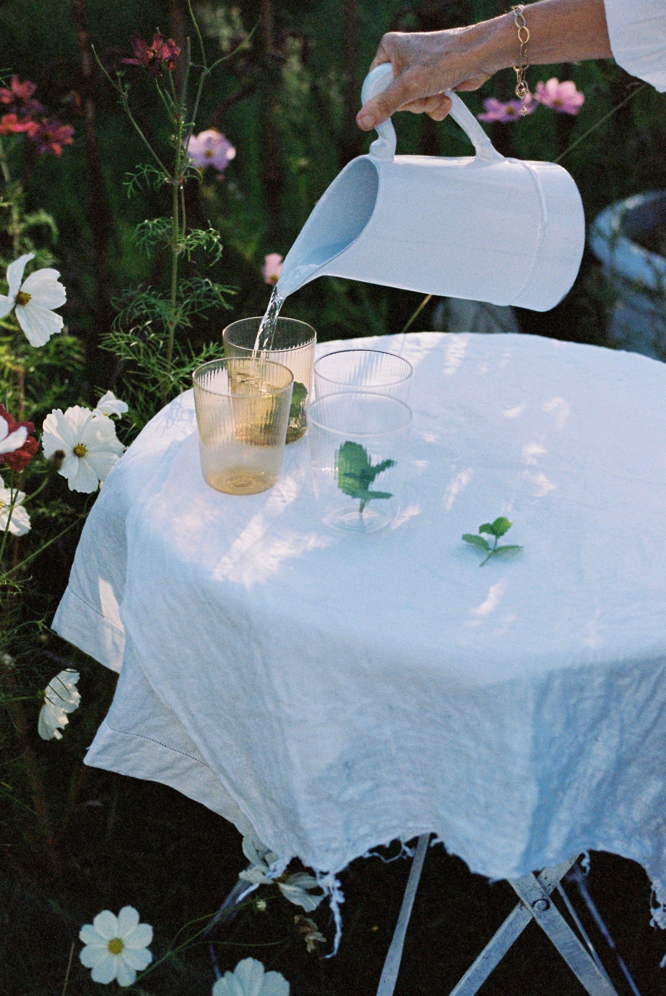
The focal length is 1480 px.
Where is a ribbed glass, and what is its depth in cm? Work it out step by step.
Position in the image: (284, 353)
Opposite edges: (254, 318), (307, 426)
Span in the image = sqrt((307 - 254)^2 + (426 - 318)^2) = 120 px
Actual span: about 9.8 cm
Distance from the camera = focal length * actual span / span in the image = 1480 * 9.8 / 120 = 120.9 cm
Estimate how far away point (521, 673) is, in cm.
96.4
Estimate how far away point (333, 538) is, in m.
1.07
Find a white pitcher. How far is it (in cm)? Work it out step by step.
Position in the image: (445, 221)
Opposite edges: (311, 215), (582, 230)
Span in the image = sqrt((582 - 311)^2 + (230 - 215)^2) = 271 px
Actual span: about 21.5 cm
Distance from the camera = focal length * actual span / span in the image = 1480 * 21.5 / 271 = 117.4 cm
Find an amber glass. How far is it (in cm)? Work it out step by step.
Position in the image: (242, 422)
Opposite edges: (240, 494), (244, 359)
Span in the image = sqrt((244 - 240)^2 + (494 - 359)^2) = 135 px
Actual span: about 10.2 cm
Distance from the camera = focal length * actual span / span in the image = 1480 * 10.2 / 135 = 111.8 cm
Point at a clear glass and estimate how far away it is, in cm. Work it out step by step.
Position in the image: (358, 458)
Opposite edges: (357, 391), (358, 532)
Span in the image = sqrt((358 - 357)^2 + (532 - 391)^2) = 141 px
Actual span: about 10.2 cm
Distance from the camera = focal length * actual span / span in the image = 1480 * 10.2 / 141 = 107.1 cm
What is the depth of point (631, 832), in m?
1.02
